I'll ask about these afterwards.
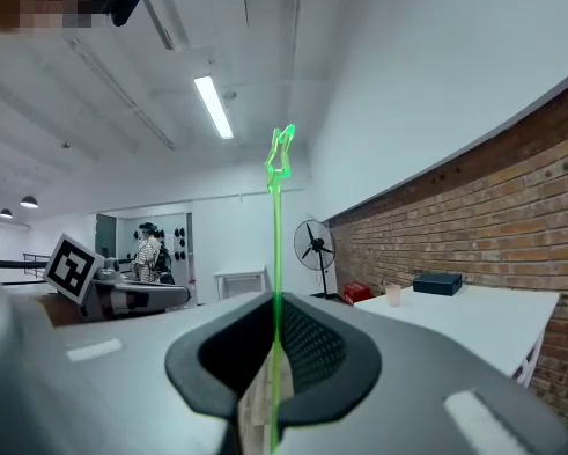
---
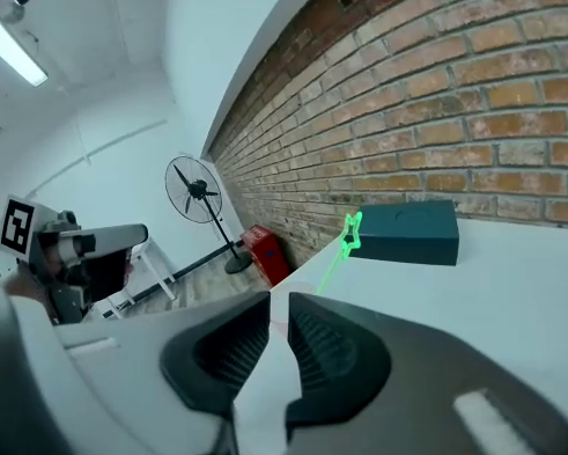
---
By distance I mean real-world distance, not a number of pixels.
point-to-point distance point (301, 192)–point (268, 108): 0.45 meters
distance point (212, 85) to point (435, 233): 1.16 meters
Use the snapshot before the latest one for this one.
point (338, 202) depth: 2.19 meters
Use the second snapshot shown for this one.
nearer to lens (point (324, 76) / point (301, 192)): point (324, 76)
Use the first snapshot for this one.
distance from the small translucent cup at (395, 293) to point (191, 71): 3.10 meters
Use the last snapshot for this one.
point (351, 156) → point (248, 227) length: 1.91 meters
